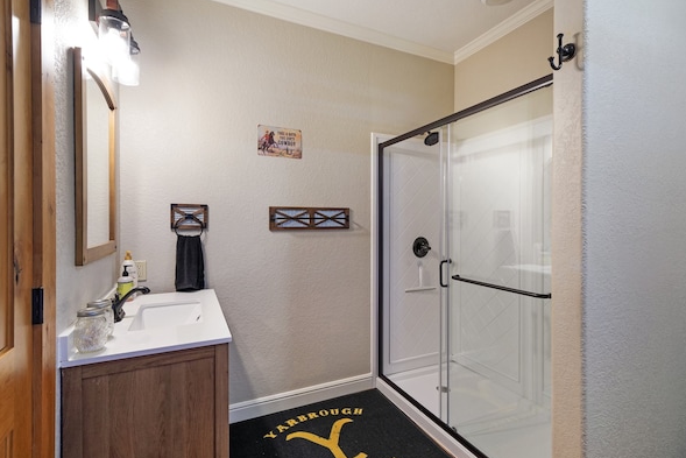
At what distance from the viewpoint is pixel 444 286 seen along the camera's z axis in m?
2.33

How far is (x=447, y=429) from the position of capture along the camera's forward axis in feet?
6.16

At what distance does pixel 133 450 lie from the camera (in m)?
1.10

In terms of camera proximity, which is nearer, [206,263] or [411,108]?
[206,263]

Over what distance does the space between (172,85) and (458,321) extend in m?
2.43

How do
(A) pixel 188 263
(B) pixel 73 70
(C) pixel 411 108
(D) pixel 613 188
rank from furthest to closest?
(C) pixel 411 108 → (A) pixel 188 263 → (B) pixel 73 70 → (D) pixel 613 188

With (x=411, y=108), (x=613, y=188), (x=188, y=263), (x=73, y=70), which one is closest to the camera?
(x=613, y=188)

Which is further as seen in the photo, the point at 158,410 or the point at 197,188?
the point at 197,188

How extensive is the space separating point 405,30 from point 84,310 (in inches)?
103

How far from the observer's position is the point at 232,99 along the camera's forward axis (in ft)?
6.83

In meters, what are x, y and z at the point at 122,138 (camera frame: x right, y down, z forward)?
(-1.25, -0.52, 1.84)

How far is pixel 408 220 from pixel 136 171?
6.21 ft

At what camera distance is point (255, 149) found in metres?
2.14

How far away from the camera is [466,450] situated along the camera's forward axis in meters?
1.73

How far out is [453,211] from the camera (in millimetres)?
2267

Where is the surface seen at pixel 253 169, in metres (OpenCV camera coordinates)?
(-0.59, -0.40, 2.13)

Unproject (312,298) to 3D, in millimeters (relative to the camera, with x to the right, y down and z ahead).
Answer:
(-215, 503, 2302)

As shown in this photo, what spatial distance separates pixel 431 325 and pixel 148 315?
208cm

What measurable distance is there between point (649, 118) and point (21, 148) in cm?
193

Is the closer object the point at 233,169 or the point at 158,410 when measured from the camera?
the point at 158,410

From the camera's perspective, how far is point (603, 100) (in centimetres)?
98

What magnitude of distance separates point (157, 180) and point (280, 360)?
1.41m

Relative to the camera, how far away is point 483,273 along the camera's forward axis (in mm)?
2169
